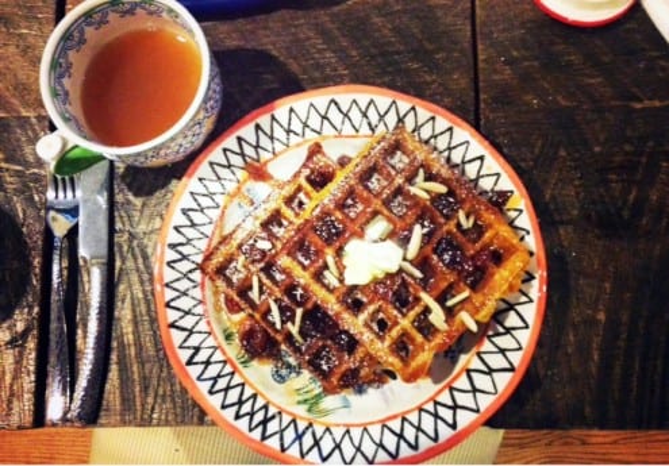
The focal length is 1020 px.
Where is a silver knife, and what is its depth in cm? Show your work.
Location: (97, 292)
Edges: (89, 422), (100, 162)
Span in pixels = √((100 − 89)² + (422 − 162)²) = 260 px
True span ≈ 18.6 cm
Distance = focal length × true span / span in pixels = 1020 × 18.6 / 260 = 73.0 cm
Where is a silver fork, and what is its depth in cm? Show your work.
Location: (56, 314)
Edges: (56, 424), (61, 178)
Span in pixels = √((61 − 56)² + (424 − 178)²) = 246 px
True span ≈ 17.6 cm
Distance = focal length × true span / span in pixels = 1020 × 17.6 / 246 = 73.0 cm
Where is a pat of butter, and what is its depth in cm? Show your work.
Location: (369, 261)
Edges: (345, 266), (403, 251)
Span in pixels = √((403 − 345)² + (266 − 251)²) = 60 px
True span ≈ 4.0 cm
Distance = focal length × true span / span in pixels = 1020 × 4.0 / 60 = 68.0 cm
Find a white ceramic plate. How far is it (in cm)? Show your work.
Location: (292, 391)
Edges: (252, 115), (416, 461)
Span in pixels = √((416 − 252)² + (461 − 115)²) = 383 px
True span ≈ 26.5 cm
Distance = focal length × true span / span in pixels = 1020 × 26.5 / 383 = 70.6 cm
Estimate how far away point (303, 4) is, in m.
0.768
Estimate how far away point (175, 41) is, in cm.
72.6
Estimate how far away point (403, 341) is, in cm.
68.9
